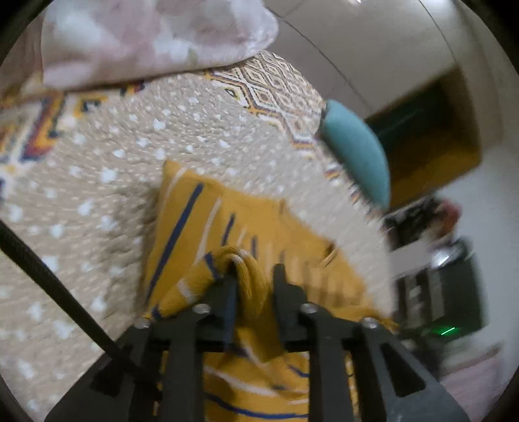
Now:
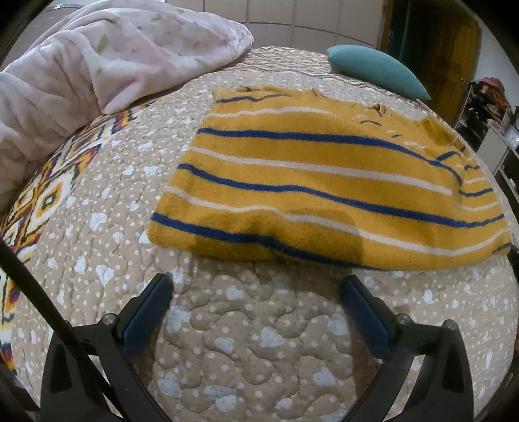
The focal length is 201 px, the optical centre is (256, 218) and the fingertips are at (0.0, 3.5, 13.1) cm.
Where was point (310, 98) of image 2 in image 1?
[271, 215]
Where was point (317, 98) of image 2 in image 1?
[277, 216]
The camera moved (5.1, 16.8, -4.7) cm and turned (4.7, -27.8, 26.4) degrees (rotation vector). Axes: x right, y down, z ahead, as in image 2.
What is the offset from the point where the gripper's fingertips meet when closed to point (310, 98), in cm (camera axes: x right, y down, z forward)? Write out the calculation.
Same point in image 1: (271, 215)
Lens distortion: too large to triangulate
Estimated depth ≈ 24.7 cm
Right of the camera ≈ 7.9 cm
Down from the camera ≈ -17.4 cm
Offset = (right, down, depth) − fingertips = (7.9, -17.4, 24.7) − (0.0, 3.5, 13.1) = (7.9, -20.9, 11.6) cm
Would closing now pinch that exact spot? no
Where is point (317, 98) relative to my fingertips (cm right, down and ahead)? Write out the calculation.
Same point in image 1: (277, 216)
Lens distortion: too large to triangulate
Estimated depth ≈ 25.1 cm
Right of the camera ≈ 9.1 cm
Down from the camera ≈ -17.8 cm
Offset = (right, down, depth) − fingertips = (9.1, -17.8, 25.1) − (0.0, 3.5, 13.1) = (9.1, -21.3, 12.0) cm
Would closing now pinch that exact spot? no
